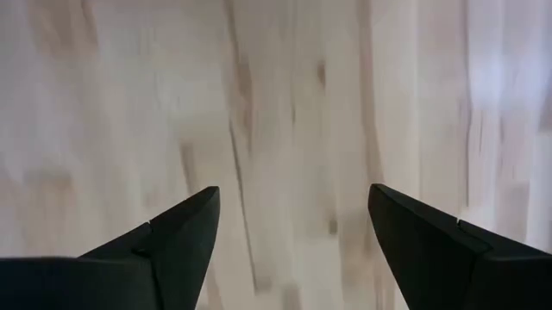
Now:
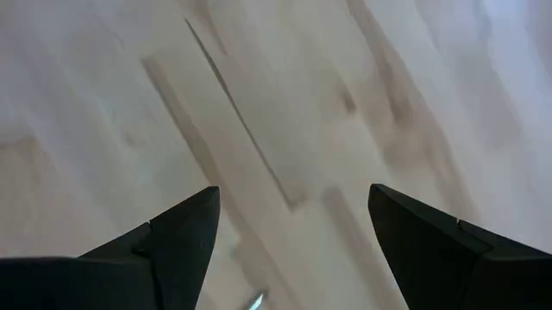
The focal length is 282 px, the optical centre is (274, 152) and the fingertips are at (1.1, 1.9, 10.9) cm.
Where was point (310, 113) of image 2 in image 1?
[300, 225]
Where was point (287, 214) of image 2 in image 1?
[251, 294]
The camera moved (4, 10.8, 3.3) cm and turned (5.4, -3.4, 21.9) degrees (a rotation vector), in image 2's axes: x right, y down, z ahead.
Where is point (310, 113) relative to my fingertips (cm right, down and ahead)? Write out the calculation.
In image 1: (300, 225)
Lens distortion: small
With the camera's turn undone = (300, 225) rotated by (-5.4, 3.4, -21.9) degrees = (349, 235)
Parallax in y = 235 - 113 = 122 px
Pixels from centre = 235 - 152 = 83 px
Depth = (focal length * move down - pixels from centre * move ahead) / parallax = (282 * 10.8 - 83 * 3.3) / 122 = (3045.6 - 273.9) / 122 = 2771.7 / 122 = 22.7 cm
Right of the camera = (x - centre x) * depth / focal length = (310 - 274) * 22.7 / 282 = 2.9 cm
Down from the camera = (y - centre y) * depth / focal length = (113 - 152) * 22.7 / 282 = -3.1 cm
From the fingertips = (right, down, depth) - fingertips = (2.9, -3.1, 22.7) - (1.1, 1.9, 10.9) = (1.8, -5.0, 11.8) cm
Between the fingers? no
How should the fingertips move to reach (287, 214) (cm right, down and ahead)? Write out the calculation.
In image 1: (251, 294)
Lens distortion: small
With the camera's turn undone = (251, 294) rotated by (-5.4, 3.4, -21.9) degrees = (330, 324)
Parallax in y = 324 - 214 = 110 px
Pixels from centre = 324 - 152 = 172 px
Depth = (focal length * move down - pixels from centre * move ahead) / parallax = (282 * 10.8 - 172 * 3.3) / 110 = (3045.6 - 567.6) / 110 = 2478 / 110 = 22.5 cm
Right of the camera = (x - centre x) * depth / focal length = (287 - 274) * 22.5 / 282 = 1.0 cm
Down from the camera = (y - centre y) * depth / focal length = (214 - 152) * 22.5 / 282 = 4.9 cm
From the fingertips = (right, down, depth) - fingertips = (1.0, 4.9, 22.5) - (1.1, 1.9, 10.9) = (-0.1, 3.0, 11.6) cm
Between the fingers? no
